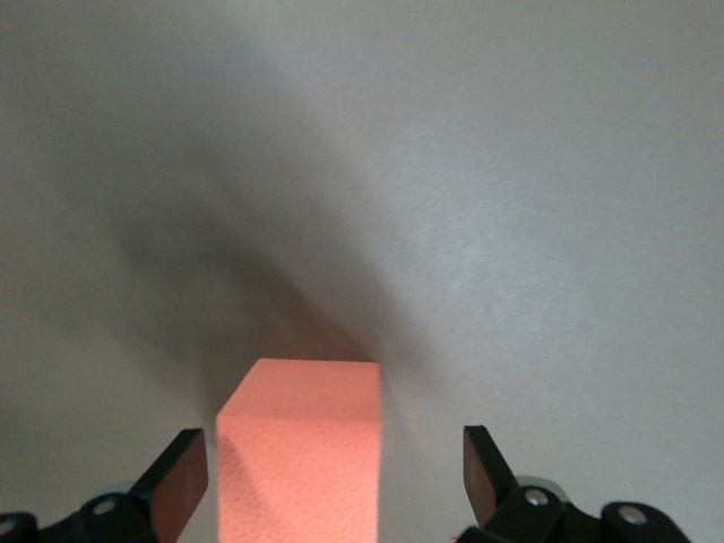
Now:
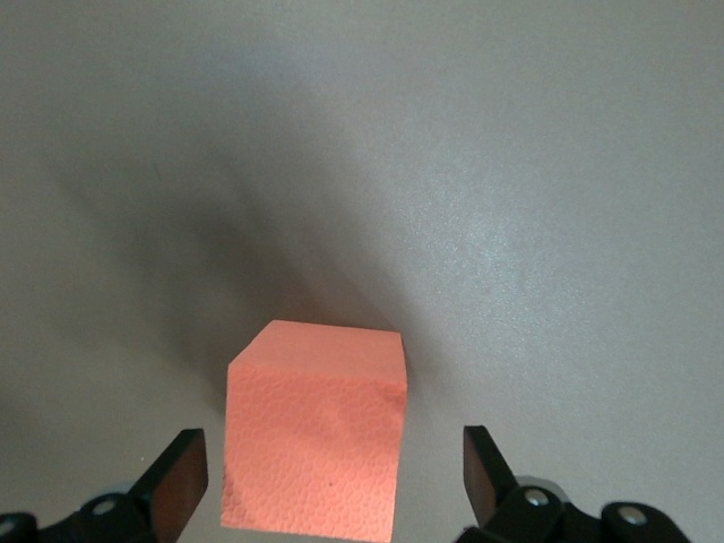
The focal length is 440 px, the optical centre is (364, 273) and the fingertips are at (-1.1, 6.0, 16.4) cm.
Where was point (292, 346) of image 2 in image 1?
[277, 389]
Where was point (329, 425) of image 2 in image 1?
[312, 464]
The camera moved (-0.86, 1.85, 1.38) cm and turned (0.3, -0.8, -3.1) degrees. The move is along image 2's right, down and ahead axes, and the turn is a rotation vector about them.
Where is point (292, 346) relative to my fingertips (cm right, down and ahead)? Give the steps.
Match in image 1: (277, 389)
Lens distortion: small
Without the rotation = (277, 389) rotated by (-0.3, 0.8, 3.1) degrees = (277, 386)
Shift in y = 386 − 346 = 40 px
Pixels from centre = 386 − 273 = 113 px
Depth = (focal length × move down − pixels from centre × move ahead) ÷ shift = (440 × 1.85 − 113 × 1.38) ÷ 40 = (814 − 155.94) ÷ 40 = 658.06 ÷ 40 = 16.5 cm
Right of the camera = (x − centre x) × depth ÷ focal length = (292 − 364) × 16.5 ÷ 440 = -2.7 cm
Down from the camera = (y − centre y) × depth ÷ focal length = (346 − 273) × 16.5 ÷ 440 = 2.7 cm
From the fingertips = (right, down, depth) − fingertips = (-2.7, 2.7, 16.5) − (-1.1, 6.0, 16.4) = (-1.6, -3.3, 0.1) cm
Between the fingers? no
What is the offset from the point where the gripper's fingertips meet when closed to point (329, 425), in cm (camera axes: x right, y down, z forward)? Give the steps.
Match in image 1: (312, 464)
Lens distortion: small
Without the rotation = (312, 464) rotated by (-0.3, 0.8, 3.1) degrees = (308, 463)
Shift in y = 463 − 425 = 38 px
Pixels from centre = 463 − 273 = 190 px
Depth = (focal length × move down − pixels from centre × move ahead) ÷ shift = (440 × 1.85 − 190 × 1.38) ÷ 38 = (814 − 262.2) ÷ 38 = 551.8 ÷ 38 = 14.5 cm
Right of the camera = (x − centre x) × depth ÷ focal length = (329 − 364) × 14.5 ÷ 440 = -1.2 cm
Down from the camera = (y − centre y) × depth ÷ focal length = (425 − 273) × 14.5 ÷ 440 = 5.0 cm
From the fingertips = (right, down, depth) − fingertips = (-1.2, 5.0, 14.5) − (-1.1, 6.0, 16.4) = (-0.1, -1.0, -1.9) cm
Between the fingers? maybe
